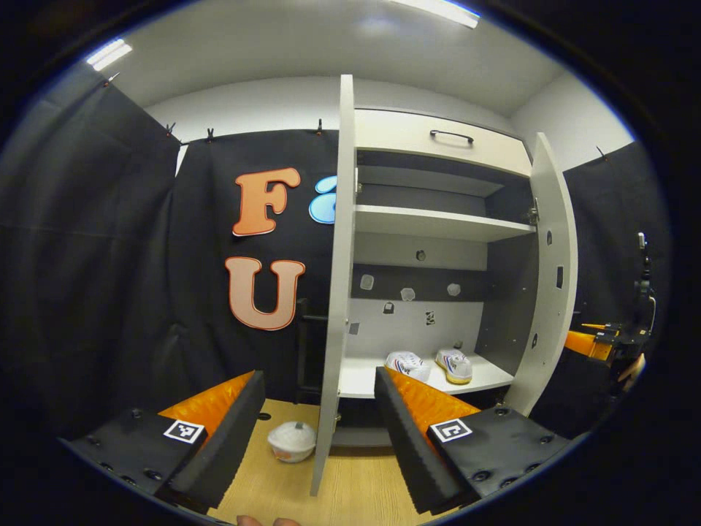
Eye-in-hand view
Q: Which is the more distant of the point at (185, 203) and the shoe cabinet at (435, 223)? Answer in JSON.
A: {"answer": "point at (185, 203)"}
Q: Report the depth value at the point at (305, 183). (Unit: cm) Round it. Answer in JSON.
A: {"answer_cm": 86}
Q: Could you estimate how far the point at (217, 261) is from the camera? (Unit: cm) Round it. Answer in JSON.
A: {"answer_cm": 85}
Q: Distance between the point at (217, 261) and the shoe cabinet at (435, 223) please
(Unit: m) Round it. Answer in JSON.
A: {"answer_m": 0.82}
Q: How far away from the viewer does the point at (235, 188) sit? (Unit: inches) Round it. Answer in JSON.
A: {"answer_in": 33}
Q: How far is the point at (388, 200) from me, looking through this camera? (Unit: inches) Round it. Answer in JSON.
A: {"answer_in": 30}
